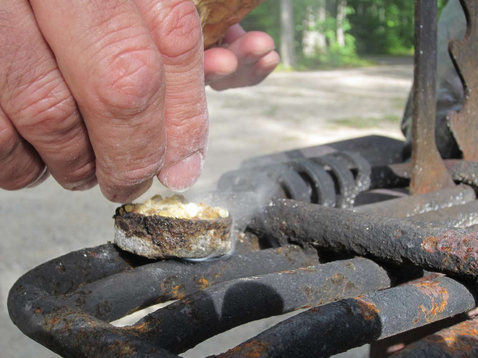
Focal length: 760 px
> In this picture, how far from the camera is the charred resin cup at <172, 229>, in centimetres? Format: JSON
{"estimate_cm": 22.9}
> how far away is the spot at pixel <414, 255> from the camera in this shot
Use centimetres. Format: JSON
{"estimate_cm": 21.7}
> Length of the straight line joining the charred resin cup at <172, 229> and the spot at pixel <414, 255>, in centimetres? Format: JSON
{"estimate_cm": 7.1}
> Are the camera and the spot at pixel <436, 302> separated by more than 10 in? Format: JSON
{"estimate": false}
